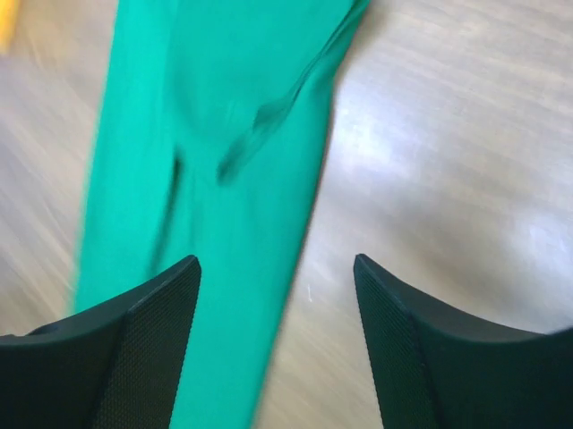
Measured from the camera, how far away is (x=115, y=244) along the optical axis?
0.34 metres

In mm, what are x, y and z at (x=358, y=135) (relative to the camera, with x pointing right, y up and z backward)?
(44, 51, -222)

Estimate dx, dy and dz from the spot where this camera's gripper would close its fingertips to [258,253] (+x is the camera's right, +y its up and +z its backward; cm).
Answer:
(-1.6, -0.7, -10.5)

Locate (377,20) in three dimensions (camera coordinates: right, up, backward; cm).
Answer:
(5.4, 11.9, -21.2)

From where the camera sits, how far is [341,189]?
22.9cm

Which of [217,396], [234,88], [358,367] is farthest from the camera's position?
[217,396]

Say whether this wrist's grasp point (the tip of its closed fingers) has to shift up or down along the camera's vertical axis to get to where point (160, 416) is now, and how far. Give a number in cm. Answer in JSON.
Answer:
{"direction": "down", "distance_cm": 4.1}

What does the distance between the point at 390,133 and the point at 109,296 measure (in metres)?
0.30

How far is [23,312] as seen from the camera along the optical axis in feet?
1.48

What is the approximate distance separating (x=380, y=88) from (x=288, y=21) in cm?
7.9

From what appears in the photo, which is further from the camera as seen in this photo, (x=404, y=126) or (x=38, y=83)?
(x=38, y=83)

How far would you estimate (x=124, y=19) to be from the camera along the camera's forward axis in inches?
12.10

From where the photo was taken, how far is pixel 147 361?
9.6cm

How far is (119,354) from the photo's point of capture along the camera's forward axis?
0.08 metres

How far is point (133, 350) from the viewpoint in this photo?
8.9 cm

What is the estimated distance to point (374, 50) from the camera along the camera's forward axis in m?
0.21

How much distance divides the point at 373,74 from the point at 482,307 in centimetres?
14.9

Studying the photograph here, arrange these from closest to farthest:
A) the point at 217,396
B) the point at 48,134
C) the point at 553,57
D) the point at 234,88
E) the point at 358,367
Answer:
the point at 553,57
the point at 358,367
the point at 234,88
the point at 217,396
the point at 48,134

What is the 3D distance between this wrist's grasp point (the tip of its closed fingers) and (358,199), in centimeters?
9.5

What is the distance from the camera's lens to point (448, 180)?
19.7 cm

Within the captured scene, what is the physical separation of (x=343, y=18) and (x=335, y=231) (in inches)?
5.25

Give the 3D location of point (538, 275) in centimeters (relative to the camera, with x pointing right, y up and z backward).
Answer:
(12.8, -3.0, -17.9)

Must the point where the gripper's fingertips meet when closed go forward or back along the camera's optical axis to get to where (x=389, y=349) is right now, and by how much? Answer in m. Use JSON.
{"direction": "back", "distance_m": 0.050}

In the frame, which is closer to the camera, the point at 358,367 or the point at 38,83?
the point at 358,367

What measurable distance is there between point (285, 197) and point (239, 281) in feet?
0.24

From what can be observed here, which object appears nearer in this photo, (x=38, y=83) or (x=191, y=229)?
(x=191, y=229)

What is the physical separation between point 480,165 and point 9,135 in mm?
528
